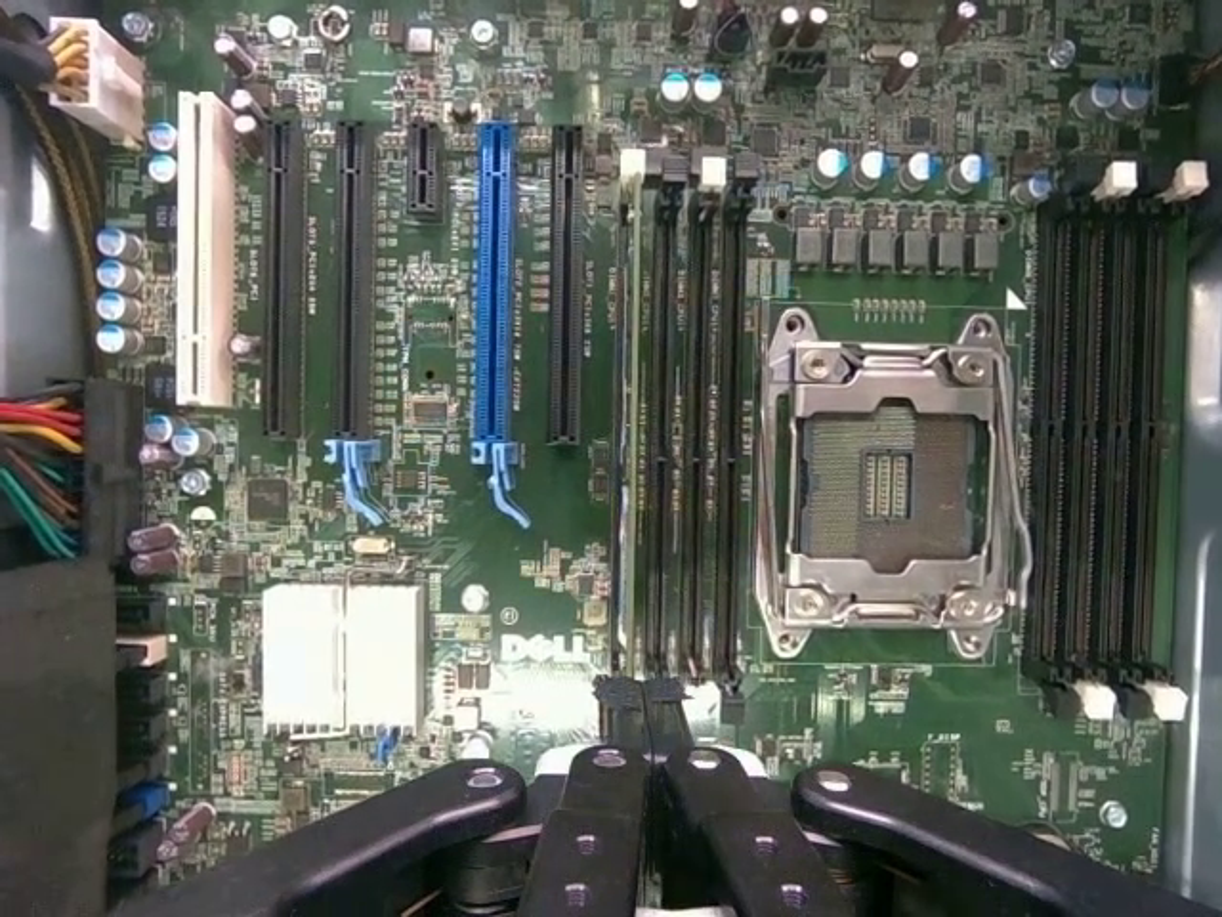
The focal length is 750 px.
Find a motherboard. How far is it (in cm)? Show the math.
Pixel: (575, 289)
Edge pixels: (147, 441), (1177, 441)
Apparent span = 1177 - 147 = 1030 px
Real span ≈ 30.1 cm
Depth = focal length · real span / apparent span = 750 · 30.1 / 1030 = 21.9 cm
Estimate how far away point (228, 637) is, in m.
0.220
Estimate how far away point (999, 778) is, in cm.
22.5
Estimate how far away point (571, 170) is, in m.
0.213
